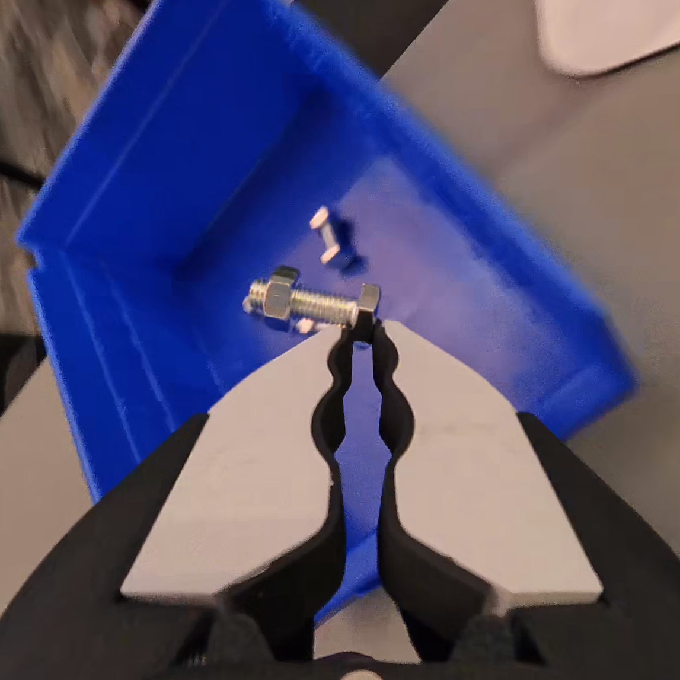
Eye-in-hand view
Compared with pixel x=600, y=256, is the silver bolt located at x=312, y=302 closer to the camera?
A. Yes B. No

A

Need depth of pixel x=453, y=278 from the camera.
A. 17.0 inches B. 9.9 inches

B

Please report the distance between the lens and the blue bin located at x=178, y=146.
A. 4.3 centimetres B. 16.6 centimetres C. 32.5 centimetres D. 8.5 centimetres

C

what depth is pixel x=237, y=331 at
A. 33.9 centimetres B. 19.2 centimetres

A

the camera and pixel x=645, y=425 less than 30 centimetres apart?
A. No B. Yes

B

